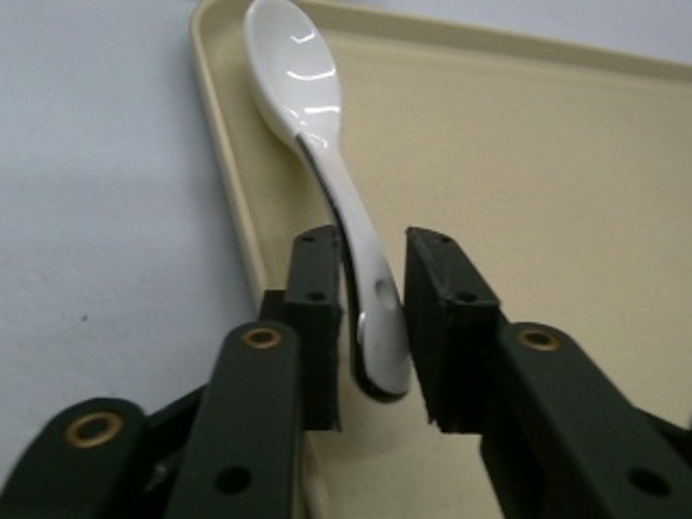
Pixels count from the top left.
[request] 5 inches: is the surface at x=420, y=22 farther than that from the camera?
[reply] yes
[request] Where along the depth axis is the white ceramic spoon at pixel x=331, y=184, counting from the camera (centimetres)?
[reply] 11.3 centimetres
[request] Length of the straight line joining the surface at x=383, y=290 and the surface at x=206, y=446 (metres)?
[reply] 0.053 metres
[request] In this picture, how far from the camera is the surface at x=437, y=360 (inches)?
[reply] 3.1 inches
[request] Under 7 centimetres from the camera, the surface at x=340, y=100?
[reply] no
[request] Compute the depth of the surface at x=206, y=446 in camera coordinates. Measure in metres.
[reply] 0.051 metres
